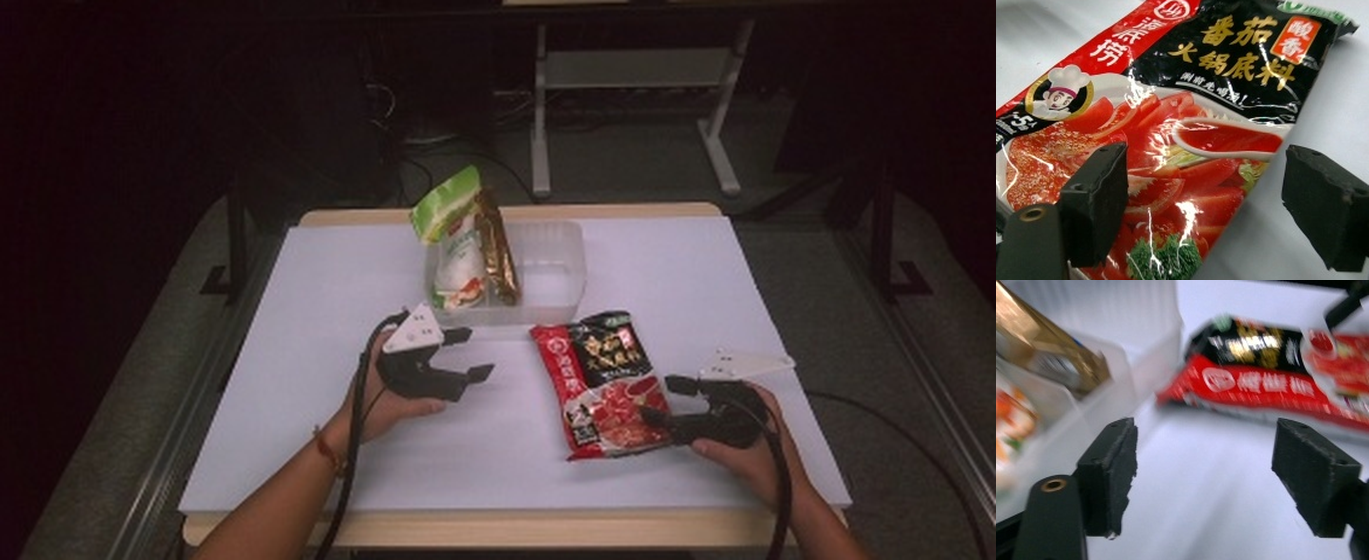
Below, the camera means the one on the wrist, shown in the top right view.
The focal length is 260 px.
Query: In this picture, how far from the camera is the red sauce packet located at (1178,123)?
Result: 0.131 metres
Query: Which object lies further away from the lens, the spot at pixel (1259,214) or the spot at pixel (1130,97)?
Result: The spot at pixel (1130,97)
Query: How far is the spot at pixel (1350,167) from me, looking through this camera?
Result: 0.131 metres
